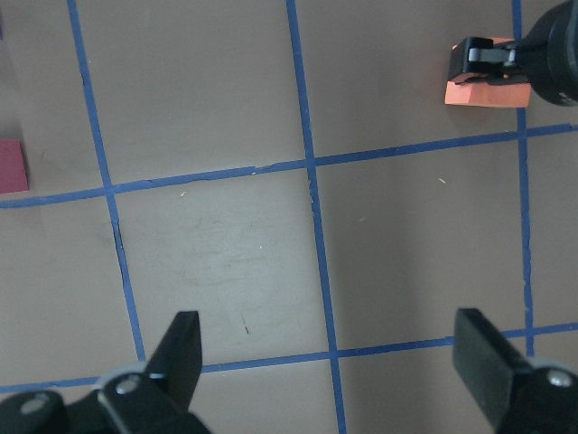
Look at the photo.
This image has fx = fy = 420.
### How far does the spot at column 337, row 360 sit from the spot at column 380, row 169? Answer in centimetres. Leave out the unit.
24.0

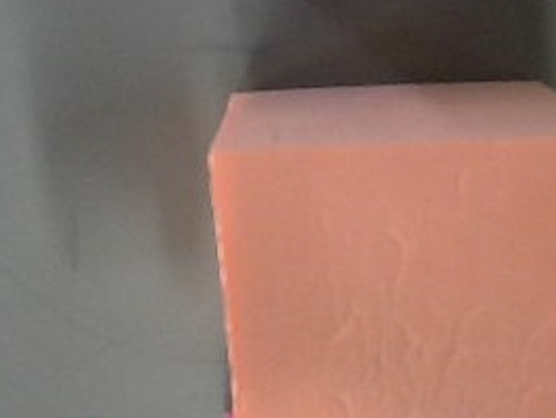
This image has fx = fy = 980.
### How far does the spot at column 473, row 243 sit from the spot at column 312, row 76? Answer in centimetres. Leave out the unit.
6.6

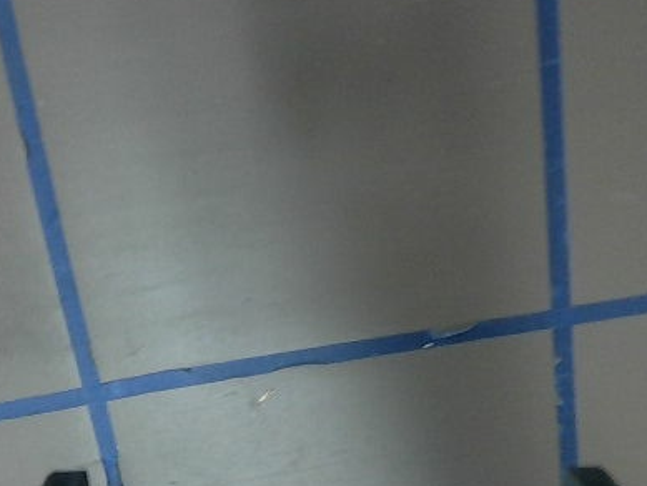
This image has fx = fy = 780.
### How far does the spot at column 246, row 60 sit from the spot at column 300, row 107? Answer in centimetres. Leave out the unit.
3.2

